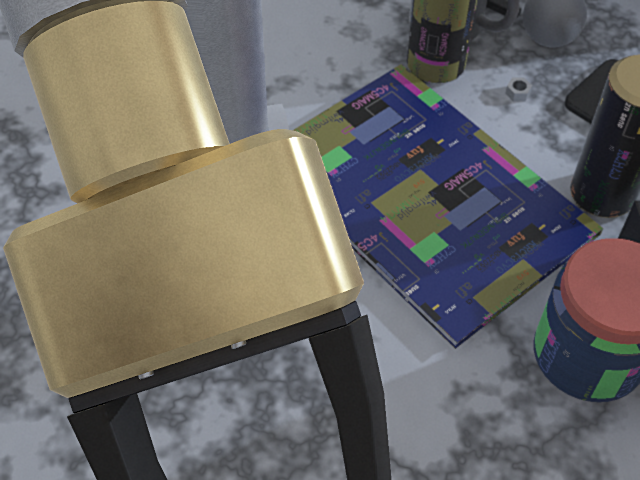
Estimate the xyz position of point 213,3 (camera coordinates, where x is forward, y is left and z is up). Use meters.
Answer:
(0.438, 0.050, 0.110)

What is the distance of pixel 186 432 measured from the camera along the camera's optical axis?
2.121 feet

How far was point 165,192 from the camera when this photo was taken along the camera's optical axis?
29.5 cm

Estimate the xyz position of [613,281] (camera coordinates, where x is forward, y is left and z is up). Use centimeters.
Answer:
(60.4, -18.9, -2.7)

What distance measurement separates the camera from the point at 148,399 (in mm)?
661

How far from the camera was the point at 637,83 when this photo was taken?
65.3 centimetres

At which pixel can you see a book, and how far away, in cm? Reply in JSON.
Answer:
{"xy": [441, 204], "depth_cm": 74.8}

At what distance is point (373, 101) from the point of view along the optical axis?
813 mm

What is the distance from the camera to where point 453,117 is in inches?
31.57

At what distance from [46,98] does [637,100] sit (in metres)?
0.463

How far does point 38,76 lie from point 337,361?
13.3 cm

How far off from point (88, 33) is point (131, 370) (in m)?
0.108

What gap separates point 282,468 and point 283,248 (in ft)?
1.238

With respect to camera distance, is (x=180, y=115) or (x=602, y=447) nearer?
(x=180, y=115)

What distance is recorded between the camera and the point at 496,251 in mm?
722

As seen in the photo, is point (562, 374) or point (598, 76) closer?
point (562, 374)

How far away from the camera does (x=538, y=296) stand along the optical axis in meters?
0.710

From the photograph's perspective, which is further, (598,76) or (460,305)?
(598,76)
